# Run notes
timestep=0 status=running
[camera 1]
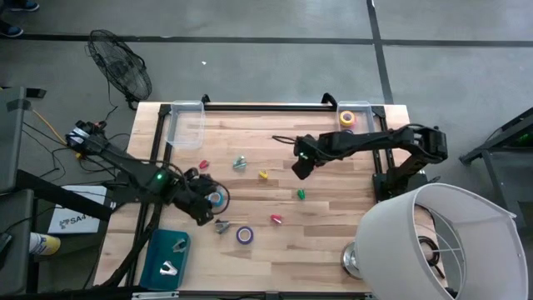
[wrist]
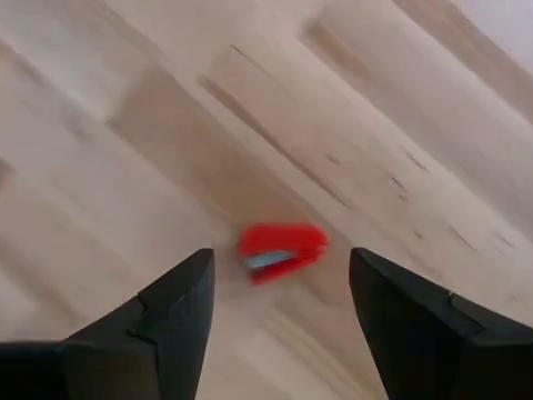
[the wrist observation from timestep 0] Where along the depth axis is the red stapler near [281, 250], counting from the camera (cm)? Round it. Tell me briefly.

That's 16 cm.

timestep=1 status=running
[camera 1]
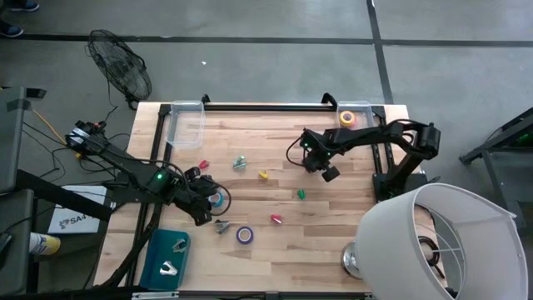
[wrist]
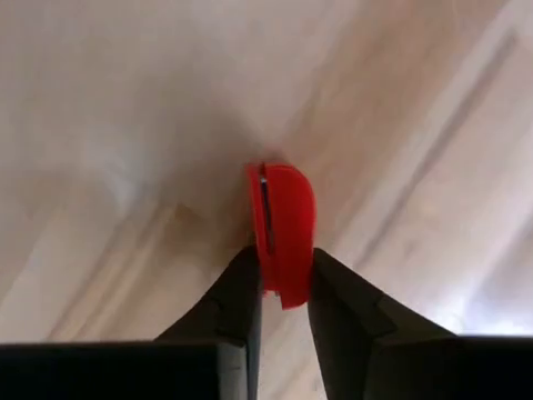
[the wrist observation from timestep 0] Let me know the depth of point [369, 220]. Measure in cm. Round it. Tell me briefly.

Depth: 18 cm.

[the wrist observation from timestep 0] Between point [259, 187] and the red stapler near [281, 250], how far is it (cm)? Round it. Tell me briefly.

Approximately 3 cm.

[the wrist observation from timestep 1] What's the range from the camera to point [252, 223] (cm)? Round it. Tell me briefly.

11 cm from the camera.

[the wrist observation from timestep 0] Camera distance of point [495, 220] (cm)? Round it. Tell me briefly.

That's 18 cm.

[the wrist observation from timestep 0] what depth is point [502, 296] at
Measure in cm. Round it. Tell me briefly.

Roughly 18 cm from the viewpoint.

